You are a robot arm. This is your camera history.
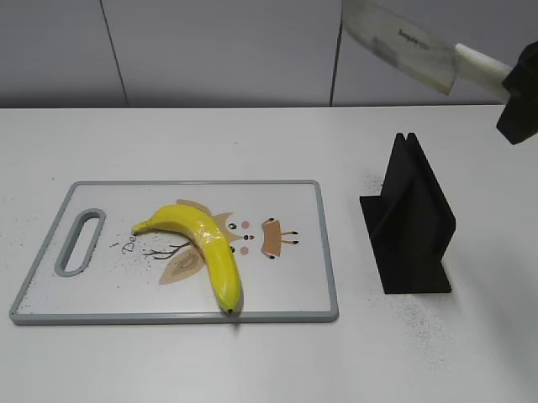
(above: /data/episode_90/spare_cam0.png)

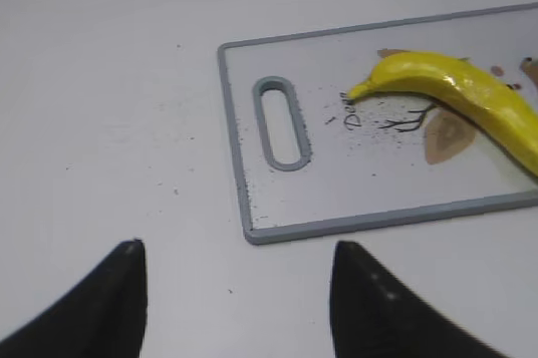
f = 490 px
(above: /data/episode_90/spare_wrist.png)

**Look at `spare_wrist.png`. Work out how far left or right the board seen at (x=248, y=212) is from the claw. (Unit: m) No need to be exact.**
right by 0.01 m

